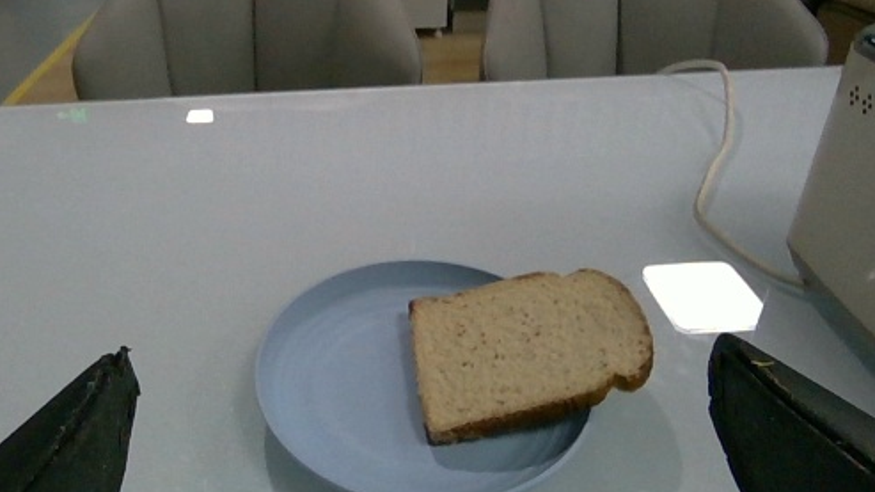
the bread seen at 517,352 width, estimated:
5.2 in.
depth of the toaster:
17.7 in.
direct distance the plate seen at 334,373–the bread seen at 517,352:
4.4 in.
